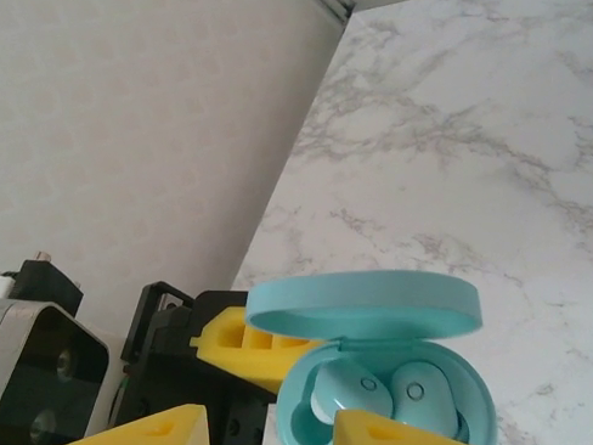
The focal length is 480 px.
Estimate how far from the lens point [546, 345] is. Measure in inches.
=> About 15.9 inches.
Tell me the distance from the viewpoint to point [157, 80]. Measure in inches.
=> About 26.6 inches from the camera.
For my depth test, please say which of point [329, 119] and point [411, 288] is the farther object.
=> The more distant is point [329, 119].
